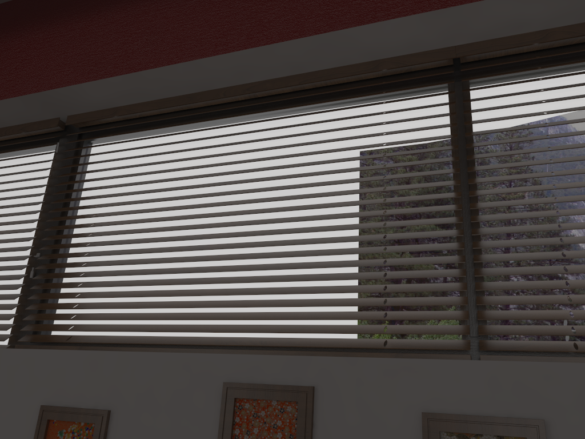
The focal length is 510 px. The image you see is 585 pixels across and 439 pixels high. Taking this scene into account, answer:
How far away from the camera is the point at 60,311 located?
1.74 metres

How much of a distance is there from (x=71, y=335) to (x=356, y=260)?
3.14 ft

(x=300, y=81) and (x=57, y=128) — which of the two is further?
(x=57, y=128)

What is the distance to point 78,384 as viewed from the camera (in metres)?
1.21

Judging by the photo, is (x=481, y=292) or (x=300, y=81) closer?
(x=481, y=292)

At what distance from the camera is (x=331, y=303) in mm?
1341

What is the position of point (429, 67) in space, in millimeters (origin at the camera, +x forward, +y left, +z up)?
(1510, -410, 452)

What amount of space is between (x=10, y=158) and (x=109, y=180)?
1.60ft

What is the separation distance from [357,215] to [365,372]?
0.52 m

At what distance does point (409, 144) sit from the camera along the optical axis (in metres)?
1.49

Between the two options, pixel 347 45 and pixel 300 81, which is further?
pixel 300 81

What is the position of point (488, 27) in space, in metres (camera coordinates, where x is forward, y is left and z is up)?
(1.38, -0.53, 0.52)

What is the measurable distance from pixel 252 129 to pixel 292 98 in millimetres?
171

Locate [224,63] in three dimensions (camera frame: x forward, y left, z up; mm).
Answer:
(1594, 215, 492)

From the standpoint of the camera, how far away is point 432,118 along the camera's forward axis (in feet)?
4.64

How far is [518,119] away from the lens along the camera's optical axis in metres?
1.40

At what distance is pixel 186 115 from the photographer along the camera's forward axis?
5.73 feet

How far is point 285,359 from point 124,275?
853mm

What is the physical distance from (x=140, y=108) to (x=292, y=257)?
0.82 meters

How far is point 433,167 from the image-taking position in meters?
1.44

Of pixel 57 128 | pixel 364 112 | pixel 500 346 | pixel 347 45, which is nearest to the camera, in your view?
pixel 500 346

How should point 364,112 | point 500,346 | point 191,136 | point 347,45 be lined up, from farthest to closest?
1. point 191,136
2. point 364,112
3. point 347,45
4. point 500,346

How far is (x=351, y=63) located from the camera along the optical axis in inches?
61.4
